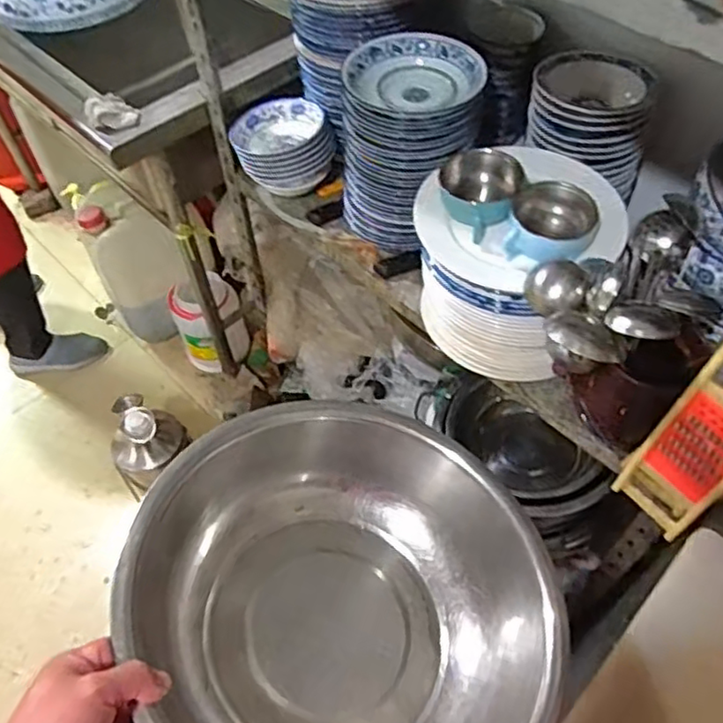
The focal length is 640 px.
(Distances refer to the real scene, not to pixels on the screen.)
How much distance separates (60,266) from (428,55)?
1812mm

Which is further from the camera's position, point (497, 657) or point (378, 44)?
point (378, 44)

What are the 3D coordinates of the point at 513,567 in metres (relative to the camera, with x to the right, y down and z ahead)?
(0.140, 0.190, 0.586)

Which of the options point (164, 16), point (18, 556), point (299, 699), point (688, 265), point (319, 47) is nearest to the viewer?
point (299, 699)

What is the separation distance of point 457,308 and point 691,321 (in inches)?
12.16

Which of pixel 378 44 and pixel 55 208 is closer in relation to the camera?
pixel 378 44

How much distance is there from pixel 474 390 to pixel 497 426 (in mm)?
76

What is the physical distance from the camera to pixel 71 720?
38.2cm

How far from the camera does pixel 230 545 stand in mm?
599

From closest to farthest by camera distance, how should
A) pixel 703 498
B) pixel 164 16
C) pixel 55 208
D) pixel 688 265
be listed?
pixel 703 498 < pixel 688 265 < pixel 164 16 < pixel 55 208

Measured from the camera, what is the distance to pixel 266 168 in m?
1.182

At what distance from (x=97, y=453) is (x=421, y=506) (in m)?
1.365

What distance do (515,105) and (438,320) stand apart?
40.5 centimetres

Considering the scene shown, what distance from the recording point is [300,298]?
61.62 inches

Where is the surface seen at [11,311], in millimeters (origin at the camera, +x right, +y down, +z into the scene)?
(-978, -139, 1777)

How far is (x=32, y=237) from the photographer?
231.3 cm

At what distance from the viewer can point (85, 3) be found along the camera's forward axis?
140.3 cm

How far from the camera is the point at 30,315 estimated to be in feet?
6.038

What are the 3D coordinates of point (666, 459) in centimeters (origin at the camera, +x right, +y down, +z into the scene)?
(34.9, 11.3, 73.0)

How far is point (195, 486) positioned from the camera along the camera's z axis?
1.857 ft

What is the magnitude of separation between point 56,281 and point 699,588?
2251 millimetres

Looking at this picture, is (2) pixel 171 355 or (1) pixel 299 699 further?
(2) pixel 171 355

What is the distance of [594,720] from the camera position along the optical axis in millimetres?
604
